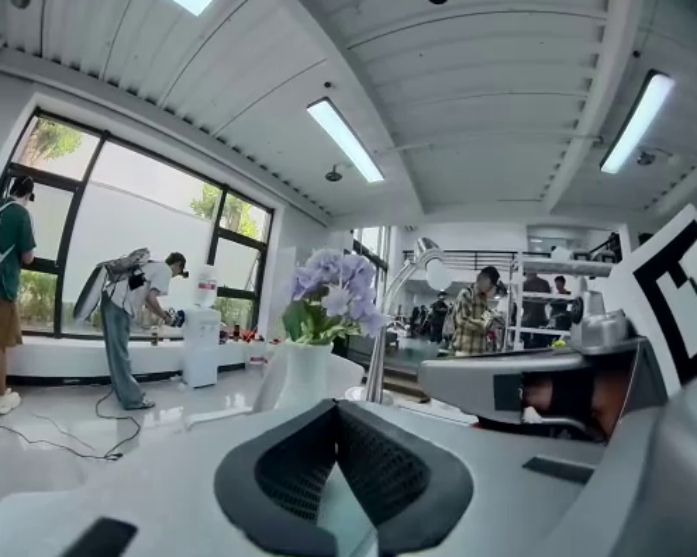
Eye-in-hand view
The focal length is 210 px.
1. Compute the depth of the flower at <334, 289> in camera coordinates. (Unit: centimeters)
20.9 centimeters
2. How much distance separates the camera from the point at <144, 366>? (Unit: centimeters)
150.6 centimeters
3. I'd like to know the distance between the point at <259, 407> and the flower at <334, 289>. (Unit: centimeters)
86.1 centimeters
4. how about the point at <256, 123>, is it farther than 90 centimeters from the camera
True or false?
true
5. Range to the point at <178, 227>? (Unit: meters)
2.119 meters
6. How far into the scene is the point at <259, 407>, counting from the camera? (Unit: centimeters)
77.0 centimeters
